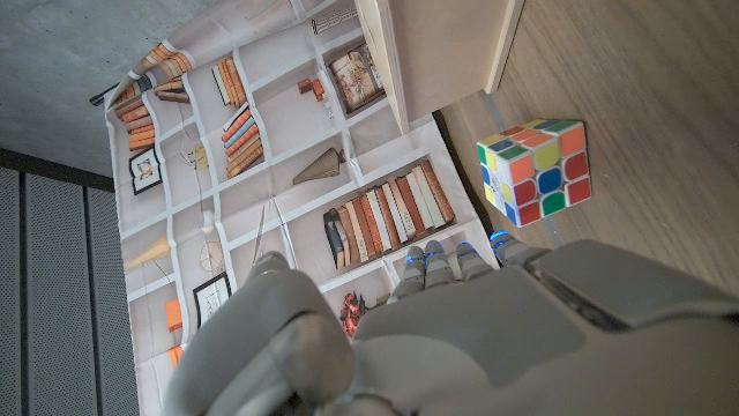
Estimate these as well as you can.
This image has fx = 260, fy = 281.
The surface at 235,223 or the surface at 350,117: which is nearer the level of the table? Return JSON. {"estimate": "surface at 350,117"}
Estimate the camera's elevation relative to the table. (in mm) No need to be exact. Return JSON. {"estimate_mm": 134}
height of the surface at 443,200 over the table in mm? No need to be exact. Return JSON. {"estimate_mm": 63}
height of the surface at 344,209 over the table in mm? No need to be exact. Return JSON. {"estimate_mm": 256}
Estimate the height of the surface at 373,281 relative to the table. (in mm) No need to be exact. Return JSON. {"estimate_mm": 240}
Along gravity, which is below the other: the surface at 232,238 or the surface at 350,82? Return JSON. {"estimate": "surface at 350,82"}
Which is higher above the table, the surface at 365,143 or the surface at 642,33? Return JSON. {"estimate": "surface at 365,143"}
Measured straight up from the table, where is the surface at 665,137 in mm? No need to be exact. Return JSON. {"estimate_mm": 0}
